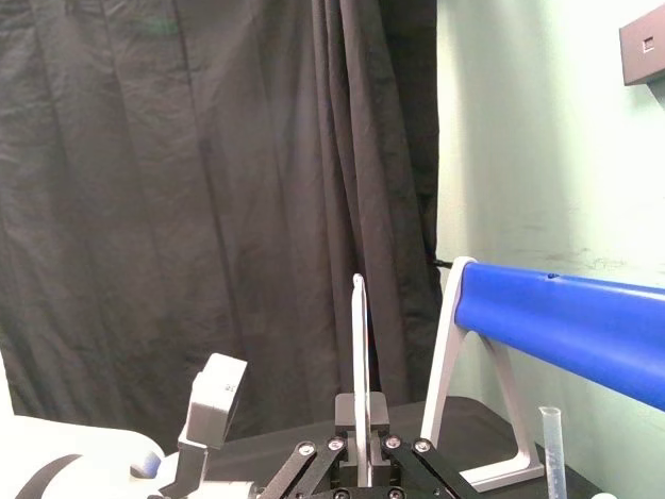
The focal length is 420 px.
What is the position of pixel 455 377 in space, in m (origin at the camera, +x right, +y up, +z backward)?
(0.398, -0.412, -1.341)

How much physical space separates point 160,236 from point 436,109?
81.8 centimetres

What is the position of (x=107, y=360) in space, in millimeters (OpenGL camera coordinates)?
(-624, -308, -1157)

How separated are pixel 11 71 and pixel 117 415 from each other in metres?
0.979

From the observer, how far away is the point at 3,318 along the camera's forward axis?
1156 mm

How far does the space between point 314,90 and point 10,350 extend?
43.39 inches

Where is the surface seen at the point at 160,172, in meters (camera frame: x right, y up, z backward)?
(-0.464, 0.207, -1.130)

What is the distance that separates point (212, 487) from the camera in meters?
0.317

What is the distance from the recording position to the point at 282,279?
1.138 meters

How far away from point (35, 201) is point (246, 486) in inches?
45.36

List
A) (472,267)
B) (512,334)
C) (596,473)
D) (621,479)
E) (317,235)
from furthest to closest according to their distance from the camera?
(317,235)
(596,473)
(621,479)
(472,267)
(512,334)

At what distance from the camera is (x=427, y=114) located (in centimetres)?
110.6

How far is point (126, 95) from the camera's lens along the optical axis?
1.122m

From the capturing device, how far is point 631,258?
0.691m

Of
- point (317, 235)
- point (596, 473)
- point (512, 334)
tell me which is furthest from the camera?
point (317, 235)

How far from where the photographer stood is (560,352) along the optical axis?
0.318 meters

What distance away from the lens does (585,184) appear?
76.6 centimetres

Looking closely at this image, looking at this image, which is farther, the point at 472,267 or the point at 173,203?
the point at 173,203

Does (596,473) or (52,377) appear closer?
(596,473)

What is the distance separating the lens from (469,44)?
1.065 metres

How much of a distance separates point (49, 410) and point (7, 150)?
0.726 m

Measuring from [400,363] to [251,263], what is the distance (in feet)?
1.627

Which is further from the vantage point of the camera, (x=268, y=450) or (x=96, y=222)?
(x=96, y=222)
